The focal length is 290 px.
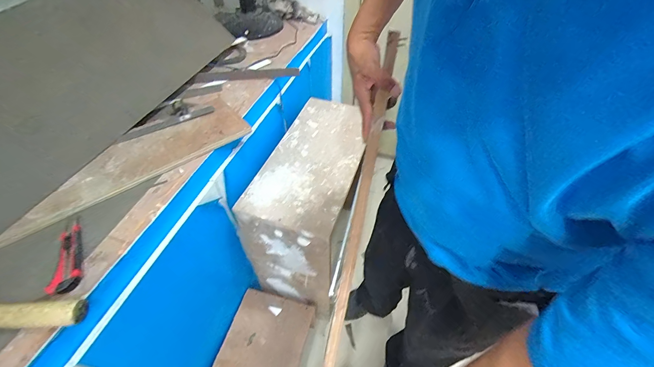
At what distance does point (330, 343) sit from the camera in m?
0.456

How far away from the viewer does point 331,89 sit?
1.465 meters

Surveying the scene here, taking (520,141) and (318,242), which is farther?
(318,242)

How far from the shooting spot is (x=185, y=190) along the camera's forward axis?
0.672m

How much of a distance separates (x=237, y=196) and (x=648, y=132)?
2.656ft

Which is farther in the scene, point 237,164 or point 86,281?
point 237,164

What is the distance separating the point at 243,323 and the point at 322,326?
1.203 feet

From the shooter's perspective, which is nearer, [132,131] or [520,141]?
[520,141]

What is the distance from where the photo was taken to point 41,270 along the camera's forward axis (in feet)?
1.742

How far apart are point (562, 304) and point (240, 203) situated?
0.734 m

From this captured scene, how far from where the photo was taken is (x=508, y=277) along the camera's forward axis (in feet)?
1.134

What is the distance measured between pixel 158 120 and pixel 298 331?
810mm

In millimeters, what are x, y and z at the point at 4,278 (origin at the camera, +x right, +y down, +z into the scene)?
(-571, 168, 505)

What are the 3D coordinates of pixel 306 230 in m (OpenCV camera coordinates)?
(-0.055, 0.123, 0.741)

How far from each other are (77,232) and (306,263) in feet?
1.800

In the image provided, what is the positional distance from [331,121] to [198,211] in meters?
0.574

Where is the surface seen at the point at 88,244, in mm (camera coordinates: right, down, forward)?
(-465, 119, 556)

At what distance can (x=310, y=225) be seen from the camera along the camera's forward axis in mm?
750

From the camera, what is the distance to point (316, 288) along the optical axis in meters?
0.979

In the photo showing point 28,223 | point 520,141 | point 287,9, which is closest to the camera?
point 520,141

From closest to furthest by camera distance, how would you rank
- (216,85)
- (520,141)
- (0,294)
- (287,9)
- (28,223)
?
(520,141), (0,294), (28,223), (216,85), (287,9)

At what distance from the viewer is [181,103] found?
0.852 metres

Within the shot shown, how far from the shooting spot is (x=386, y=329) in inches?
49.30
